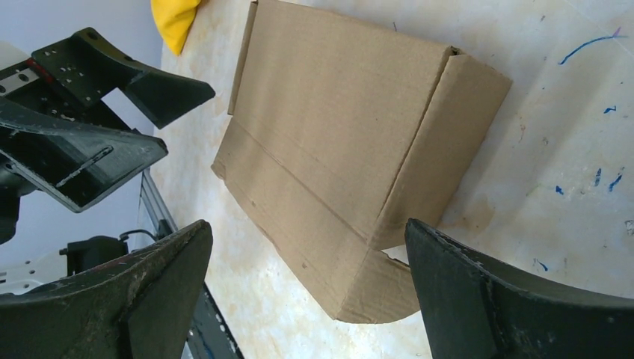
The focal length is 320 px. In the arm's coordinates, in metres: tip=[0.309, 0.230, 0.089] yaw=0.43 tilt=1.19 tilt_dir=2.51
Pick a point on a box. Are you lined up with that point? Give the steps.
Box: at (364, 106)
Where the gripper would land, going straight down: (345, 224)
Gap right in the image ≈ 0.017 m
Gap up in the image ≈ 0.056 m
Image right, in the arm's axes = (cos(yaw), sin(yaw)) = (cos(0.43), sin(0.43)) = (0.909, 0.417)
Image up, in the arm's axes = (-sin(yaw), cos(yaw)) = (-0.417, 0.909)
Move = gap right · image right + gap up · image up = 0.017 · (0.909, 0.417) + 0.056 · (-0.417, 0.909) = (-0.008, 0.058) m
Goal = tip + move = (0.309, 0.230) + (-0.008, 0.058) = (0.301, 0.288) m
Distance to move = √((-0.008)² + 0.058²) = 0.059 m
Lined up (within 0.02 m)? 0.059 ≥ 0.02, so no
